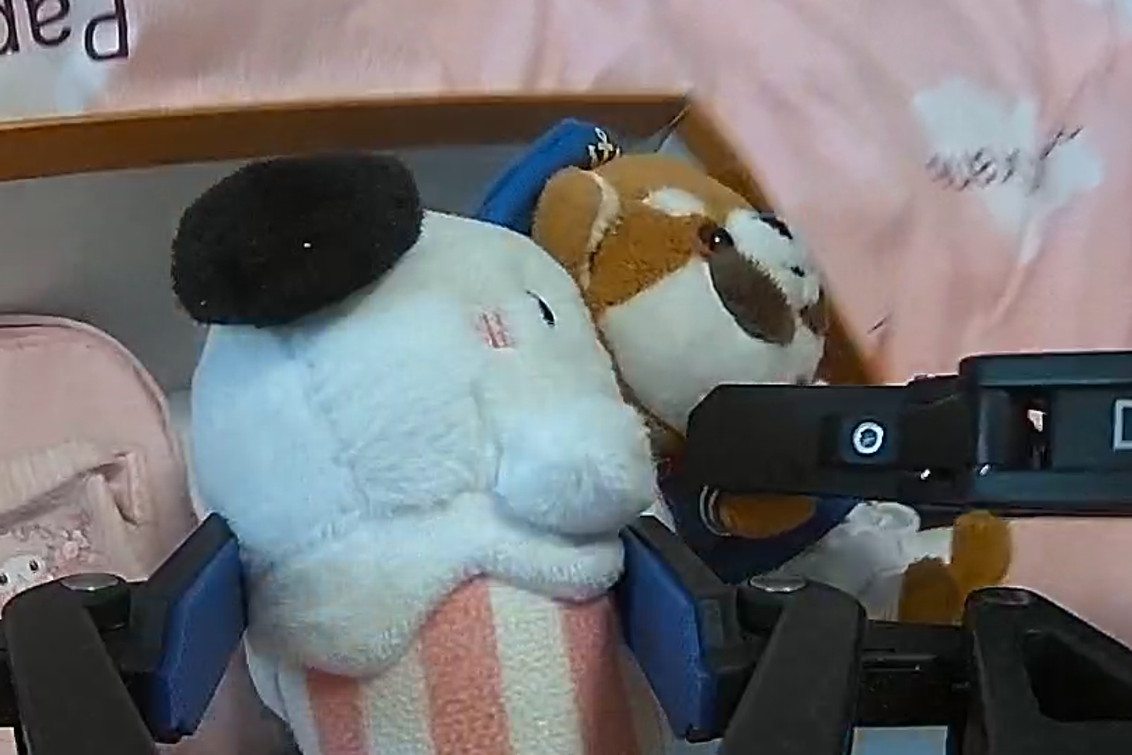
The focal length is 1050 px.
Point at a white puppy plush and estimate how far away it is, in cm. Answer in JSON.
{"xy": [419, 450], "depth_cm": 12.8}
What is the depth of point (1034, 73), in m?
0.561
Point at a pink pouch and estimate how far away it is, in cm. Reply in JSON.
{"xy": [7, 450], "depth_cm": 21.4}
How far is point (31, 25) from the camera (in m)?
0.299
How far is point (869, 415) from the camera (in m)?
0.153
